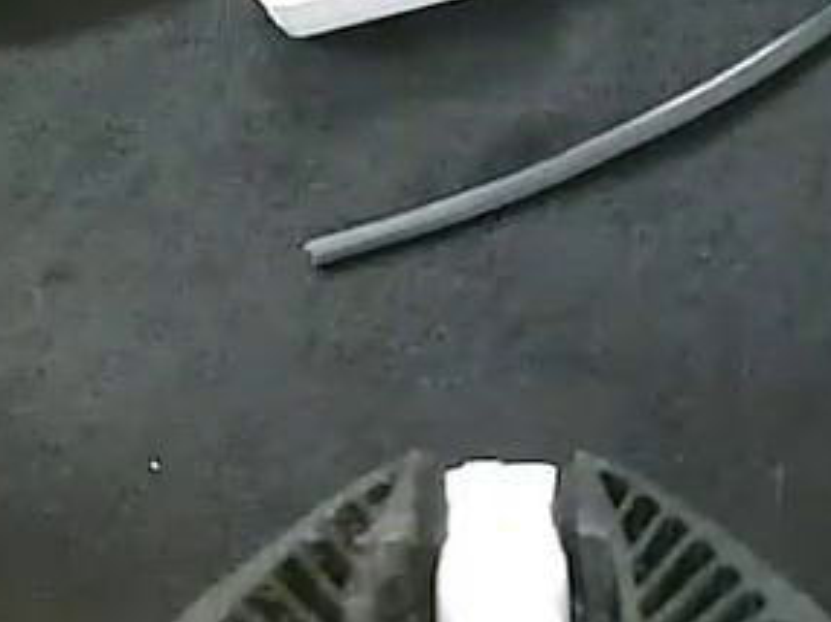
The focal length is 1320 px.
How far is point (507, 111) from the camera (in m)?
0.227
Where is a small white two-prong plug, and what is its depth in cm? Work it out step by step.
Location: (495, 597)
Edge pixels: (434, 595), (570, 595)
Size in pixels = 570 − 434 = 136 px
Actual size ≈ 1.2 cm
Depth = focal length × actual size ÷ size in pixels = 1320 × 1.2 ÷ 136 = 11.6 cm
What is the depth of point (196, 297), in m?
0.221
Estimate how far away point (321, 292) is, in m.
0.222
